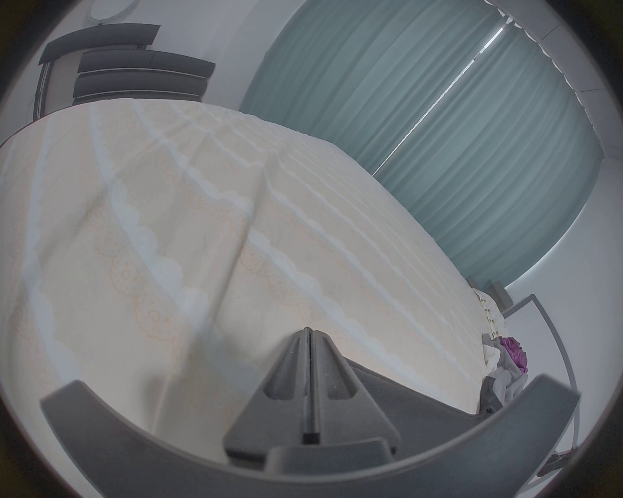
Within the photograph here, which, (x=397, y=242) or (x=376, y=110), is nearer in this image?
(x=397, y=242)

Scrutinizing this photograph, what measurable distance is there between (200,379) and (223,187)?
0.15 metres

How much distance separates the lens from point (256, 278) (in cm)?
11.0

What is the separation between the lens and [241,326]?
8.6 cm

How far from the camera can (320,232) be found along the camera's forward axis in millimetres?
189

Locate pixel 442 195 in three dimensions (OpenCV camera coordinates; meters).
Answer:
(1.022, -0.417, 1.067)

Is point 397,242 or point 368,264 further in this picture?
point 397,242

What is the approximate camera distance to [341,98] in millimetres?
1080

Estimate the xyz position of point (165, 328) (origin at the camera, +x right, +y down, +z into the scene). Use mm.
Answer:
(-71, 39, 61)

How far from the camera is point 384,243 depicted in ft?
0.94

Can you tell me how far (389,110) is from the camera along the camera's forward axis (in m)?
0.98

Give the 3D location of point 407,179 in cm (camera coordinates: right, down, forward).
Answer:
(75.1, -54.2, 113.8)

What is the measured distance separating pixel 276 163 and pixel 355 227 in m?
0.16

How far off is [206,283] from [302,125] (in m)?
1.67

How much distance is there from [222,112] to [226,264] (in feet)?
1.36

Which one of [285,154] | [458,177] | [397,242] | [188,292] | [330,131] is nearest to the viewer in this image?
[188,292]

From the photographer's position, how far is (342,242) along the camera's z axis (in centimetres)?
20.3

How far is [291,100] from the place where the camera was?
4.112 feet

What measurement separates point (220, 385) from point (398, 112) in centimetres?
158.1

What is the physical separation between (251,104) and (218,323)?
7.175ft

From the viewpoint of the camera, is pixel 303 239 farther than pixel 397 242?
No

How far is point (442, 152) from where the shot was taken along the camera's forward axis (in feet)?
3.09

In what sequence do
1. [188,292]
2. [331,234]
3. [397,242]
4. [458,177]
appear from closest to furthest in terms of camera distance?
[188,292]
[331,234]
[397,242]
[458,177]
